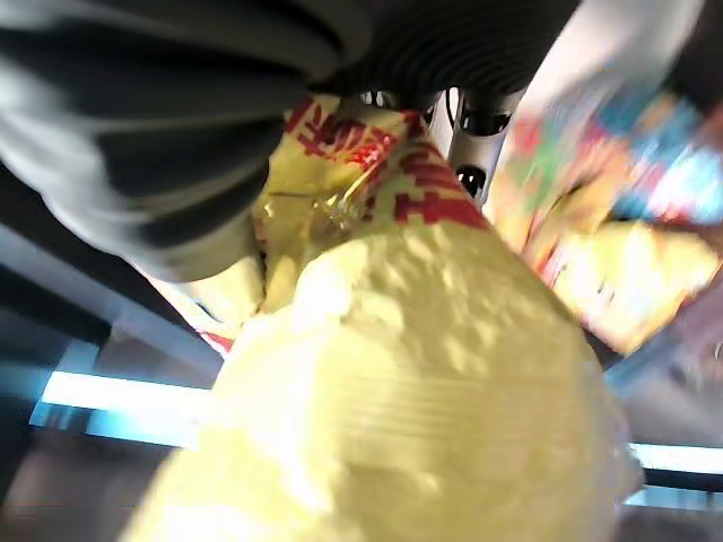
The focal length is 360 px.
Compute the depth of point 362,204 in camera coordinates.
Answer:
The camera is 3.8 in from point 362,204.
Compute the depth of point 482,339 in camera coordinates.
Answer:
The camera is 2.6 in from point 482,339.
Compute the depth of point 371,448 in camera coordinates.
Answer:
The camera is 2.3 in from point 371,448.
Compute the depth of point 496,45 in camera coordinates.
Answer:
The camera is 3.0 in from point 496,45.
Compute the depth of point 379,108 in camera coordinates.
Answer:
The camera is 4.2 in from point 379,108.
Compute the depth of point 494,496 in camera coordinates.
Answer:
The camera is 2.4 in from point 494,496.
